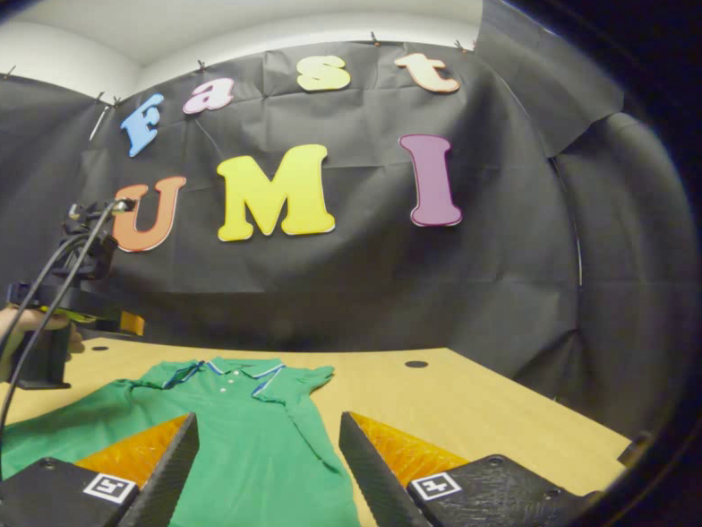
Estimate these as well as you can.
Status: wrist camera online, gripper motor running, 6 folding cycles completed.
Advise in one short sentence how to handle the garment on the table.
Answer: Pinch the fabric gently at an edge and lift it slowly to keep it from bunching up.
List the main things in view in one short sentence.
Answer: A green polo shirt on a wooden table, colorful letters on a black backdrop, a hand holding a device at the left, and gripper fingers in front.
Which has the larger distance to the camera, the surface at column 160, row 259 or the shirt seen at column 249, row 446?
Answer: The surface at column 160, row 259.
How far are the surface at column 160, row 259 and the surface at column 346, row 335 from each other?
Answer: About 64.4 cm.
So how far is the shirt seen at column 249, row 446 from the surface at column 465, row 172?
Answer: About 89.5 cm.
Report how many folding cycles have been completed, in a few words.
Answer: 6 folding cycles
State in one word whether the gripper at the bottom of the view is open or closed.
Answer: Open
